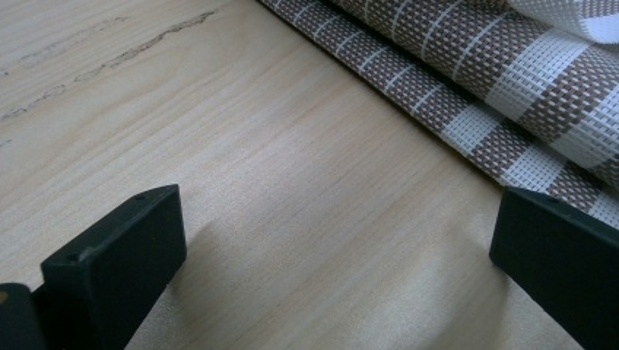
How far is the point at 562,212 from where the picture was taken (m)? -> 0.064
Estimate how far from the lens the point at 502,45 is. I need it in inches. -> 3.6
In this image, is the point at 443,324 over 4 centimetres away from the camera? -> Yes
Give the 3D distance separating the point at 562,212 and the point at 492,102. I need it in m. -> 0.047
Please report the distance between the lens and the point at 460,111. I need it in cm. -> 10.8
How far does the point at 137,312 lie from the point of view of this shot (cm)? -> 6.8
